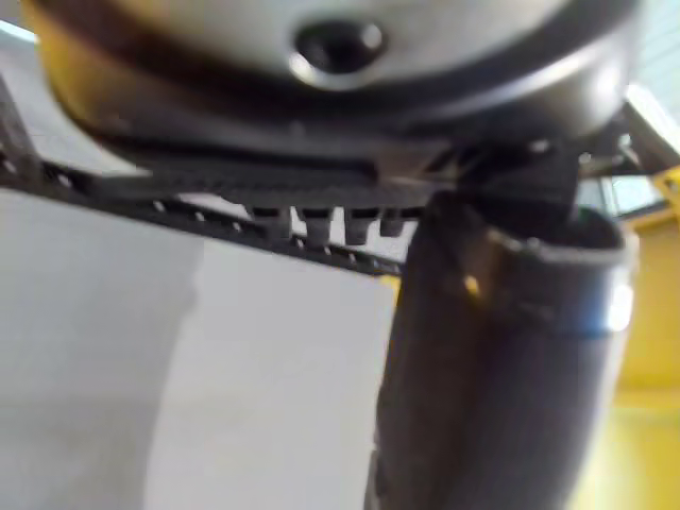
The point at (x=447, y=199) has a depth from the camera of 56 millimetres.
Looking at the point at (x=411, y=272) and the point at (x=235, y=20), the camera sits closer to the point at (x=235, y=20).
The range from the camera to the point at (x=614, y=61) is 44 millimetres.
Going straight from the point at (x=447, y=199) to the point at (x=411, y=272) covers 16 millimetres.
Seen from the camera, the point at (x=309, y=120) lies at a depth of 47 millimetres.
